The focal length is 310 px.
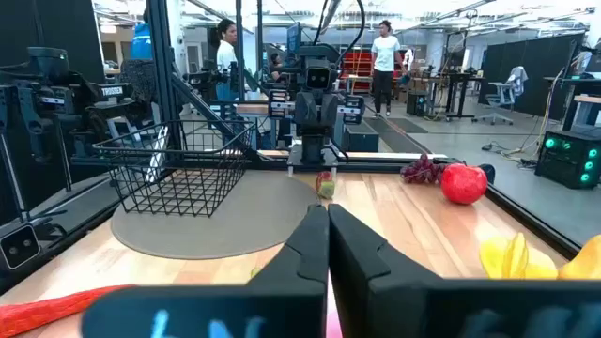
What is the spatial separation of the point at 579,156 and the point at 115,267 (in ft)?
13.702

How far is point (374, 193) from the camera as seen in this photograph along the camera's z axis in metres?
0.637

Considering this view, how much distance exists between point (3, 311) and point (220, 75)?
2.241 m

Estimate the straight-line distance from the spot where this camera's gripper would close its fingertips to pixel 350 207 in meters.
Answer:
0.479

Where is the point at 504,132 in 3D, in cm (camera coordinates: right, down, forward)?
(347.8, -61.1, 509.9)

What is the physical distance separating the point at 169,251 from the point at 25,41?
2549mm

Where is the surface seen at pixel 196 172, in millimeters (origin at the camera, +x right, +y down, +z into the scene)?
(-262, 9, 762)

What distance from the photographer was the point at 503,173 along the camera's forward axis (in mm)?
3553

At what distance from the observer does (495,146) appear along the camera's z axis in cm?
440.0

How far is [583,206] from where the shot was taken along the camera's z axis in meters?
2.693

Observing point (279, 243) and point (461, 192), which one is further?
point (461, 192)

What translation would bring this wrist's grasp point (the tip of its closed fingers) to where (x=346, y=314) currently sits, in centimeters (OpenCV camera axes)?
(0.2, 2.0, -3.0)

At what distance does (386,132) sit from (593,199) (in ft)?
8.467

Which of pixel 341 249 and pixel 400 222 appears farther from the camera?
pixel 400 222

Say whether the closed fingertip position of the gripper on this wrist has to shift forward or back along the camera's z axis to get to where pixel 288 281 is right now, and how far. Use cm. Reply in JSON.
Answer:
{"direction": "back", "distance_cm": 5.2}

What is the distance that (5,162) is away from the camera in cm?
200.1

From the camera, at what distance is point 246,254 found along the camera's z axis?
42.4 centimetres

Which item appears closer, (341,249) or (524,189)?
(341,249)

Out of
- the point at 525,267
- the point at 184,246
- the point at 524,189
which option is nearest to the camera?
the point at 525,267

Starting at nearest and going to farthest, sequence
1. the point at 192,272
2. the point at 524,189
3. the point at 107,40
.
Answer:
1. the point at 192,272
2. the point at 524,189
3. the point at 107,40

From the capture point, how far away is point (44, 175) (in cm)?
245.1

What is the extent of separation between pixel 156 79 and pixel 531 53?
646.2 cm

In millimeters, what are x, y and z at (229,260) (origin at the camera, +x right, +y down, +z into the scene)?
(-97, 125, 412)

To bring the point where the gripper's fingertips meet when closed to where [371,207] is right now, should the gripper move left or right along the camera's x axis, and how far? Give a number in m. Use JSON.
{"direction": "right", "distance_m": 0.123}

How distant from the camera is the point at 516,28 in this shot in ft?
17.079

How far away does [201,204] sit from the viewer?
0.579 metres

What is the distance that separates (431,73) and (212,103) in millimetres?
4851
